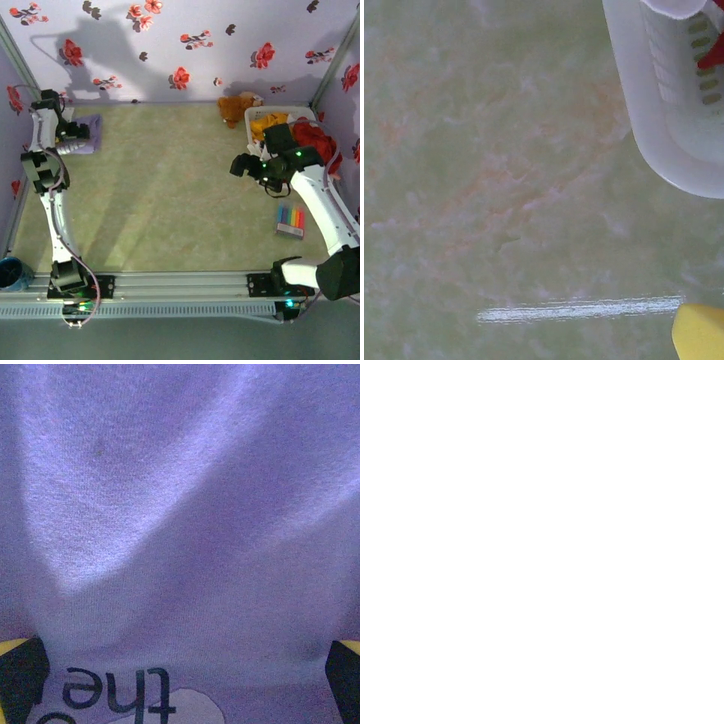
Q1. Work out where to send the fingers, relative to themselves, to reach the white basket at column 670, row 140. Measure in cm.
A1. Looks like 7.1 cm to the right, 3.6 cm up and 7.1 cm forward.

